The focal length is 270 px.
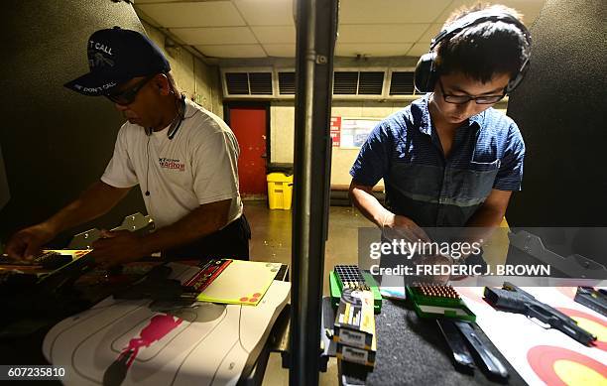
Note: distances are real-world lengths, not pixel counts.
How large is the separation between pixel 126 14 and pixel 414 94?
4632 millimetres

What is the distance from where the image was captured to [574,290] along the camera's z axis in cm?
94

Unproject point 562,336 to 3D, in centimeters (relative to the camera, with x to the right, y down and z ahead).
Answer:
(68, 38, 71)

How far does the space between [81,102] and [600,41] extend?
214 cm

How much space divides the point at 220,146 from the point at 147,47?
42cm

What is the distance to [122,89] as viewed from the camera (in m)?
0.93

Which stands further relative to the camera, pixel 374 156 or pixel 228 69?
pixel 228 69

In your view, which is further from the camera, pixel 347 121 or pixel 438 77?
pixel 347 121

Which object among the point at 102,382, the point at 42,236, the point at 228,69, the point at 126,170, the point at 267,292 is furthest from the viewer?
the point at 228,69

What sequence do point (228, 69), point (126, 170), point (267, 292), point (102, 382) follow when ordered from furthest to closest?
point (228, 69) > point (126, 170) > point (267, 292) > point (102, 382)

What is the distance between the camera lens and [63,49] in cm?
116

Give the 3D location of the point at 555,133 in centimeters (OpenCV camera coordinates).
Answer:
(107, -25, 114)

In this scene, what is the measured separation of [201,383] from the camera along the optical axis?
0.53m

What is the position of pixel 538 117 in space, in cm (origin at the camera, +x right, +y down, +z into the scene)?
(106, -34, 122)

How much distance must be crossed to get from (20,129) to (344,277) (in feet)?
4.39

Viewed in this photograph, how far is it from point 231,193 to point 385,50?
4.37 metres

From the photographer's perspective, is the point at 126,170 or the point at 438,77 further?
the point at 126,170

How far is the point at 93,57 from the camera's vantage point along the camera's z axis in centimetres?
92

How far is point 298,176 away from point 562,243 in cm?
121

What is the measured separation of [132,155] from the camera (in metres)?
1.19

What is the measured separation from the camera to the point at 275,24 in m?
3.52

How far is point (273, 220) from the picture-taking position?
459 centimetres

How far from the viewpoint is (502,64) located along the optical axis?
0.76m
